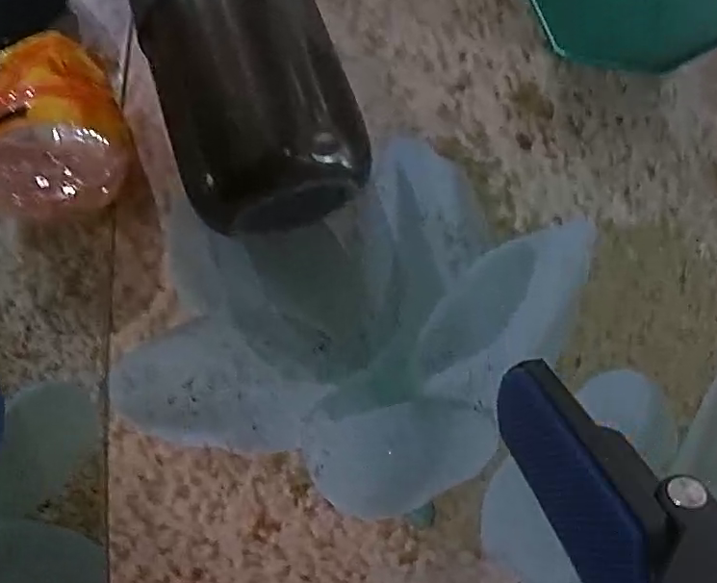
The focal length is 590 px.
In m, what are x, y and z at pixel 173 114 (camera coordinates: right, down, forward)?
(-0.064, -0.062, 0.192)

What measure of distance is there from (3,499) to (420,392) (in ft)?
0.598

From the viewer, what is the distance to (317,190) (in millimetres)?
193

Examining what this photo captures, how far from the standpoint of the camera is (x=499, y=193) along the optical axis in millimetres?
239

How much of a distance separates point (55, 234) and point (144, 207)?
0.045 m

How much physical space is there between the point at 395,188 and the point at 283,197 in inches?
2.57

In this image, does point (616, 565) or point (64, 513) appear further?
point (64, 513)

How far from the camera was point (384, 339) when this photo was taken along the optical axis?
0.749 feet

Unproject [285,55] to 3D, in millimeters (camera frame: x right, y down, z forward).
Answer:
(-23, -78, 183)

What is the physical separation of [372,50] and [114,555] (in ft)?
0.810

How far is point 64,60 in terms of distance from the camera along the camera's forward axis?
0.198m

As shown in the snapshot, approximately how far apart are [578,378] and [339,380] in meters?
0.095

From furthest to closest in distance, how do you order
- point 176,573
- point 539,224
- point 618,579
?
point 539,224, point 176,573, point 618,579

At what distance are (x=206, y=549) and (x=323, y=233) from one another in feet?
0.445

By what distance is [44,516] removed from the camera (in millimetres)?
213

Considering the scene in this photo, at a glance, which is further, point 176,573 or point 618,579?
point 176,573

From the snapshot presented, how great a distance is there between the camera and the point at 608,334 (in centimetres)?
22.7

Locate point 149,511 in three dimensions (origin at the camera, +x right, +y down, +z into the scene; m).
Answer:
(-0.079, 0.090, 0.215)

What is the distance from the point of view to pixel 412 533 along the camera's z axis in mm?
213

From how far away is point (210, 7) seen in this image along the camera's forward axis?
0.180 meters

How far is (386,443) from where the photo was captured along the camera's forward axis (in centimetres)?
22.0

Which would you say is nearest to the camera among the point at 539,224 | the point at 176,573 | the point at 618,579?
the point at 618,579
